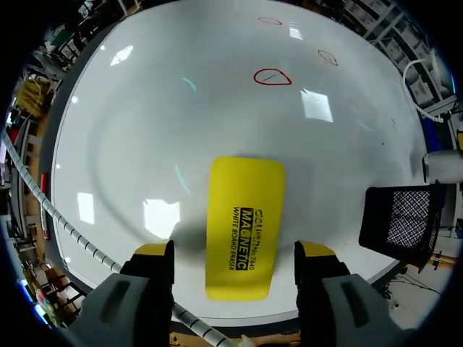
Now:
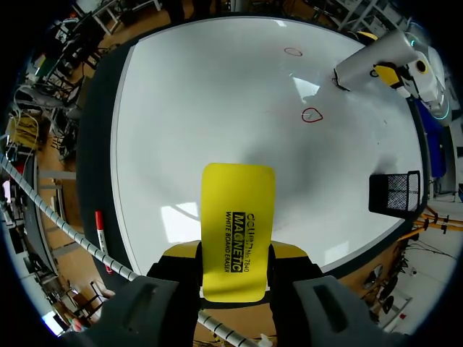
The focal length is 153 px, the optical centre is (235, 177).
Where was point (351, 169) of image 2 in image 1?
[337, 169]
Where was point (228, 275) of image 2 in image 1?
moved
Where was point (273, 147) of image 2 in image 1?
[191, 110]
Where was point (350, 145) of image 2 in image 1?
[337, 131]
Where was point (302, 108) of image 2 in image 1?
[258, 67]
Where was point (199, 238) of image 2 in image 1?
[92, 221]
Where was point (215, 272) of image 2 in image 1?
moved
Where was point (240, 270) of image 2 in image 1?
moved
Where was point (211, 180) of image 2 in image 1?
moved
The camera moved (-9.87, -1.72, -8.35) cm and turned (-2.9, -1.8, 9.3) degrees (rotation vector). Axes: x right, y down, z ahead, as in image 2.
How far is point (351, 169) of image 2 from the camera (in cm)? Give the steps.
Match in image 1: (337, 169)
Lens distortion: too large to triangulate
Depth: about 20.7 cm
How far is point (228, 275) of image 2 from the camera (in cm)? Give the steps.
Match in image 1: it moved, so can't triangulate
Depth: about 8.5 cm
